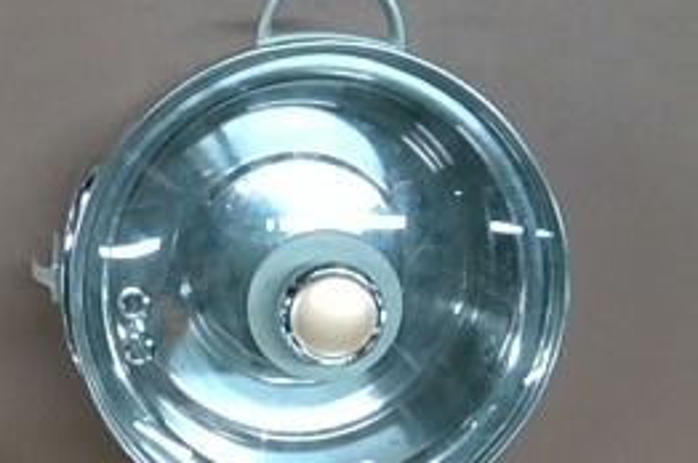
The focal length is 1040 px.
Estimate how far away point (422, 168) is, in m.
0.567
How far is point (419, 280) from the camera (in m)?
0.582
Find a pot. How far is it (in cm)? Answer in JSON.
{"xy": [305, 278], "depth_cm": 45.0}
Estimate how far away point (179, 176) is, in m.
0.574
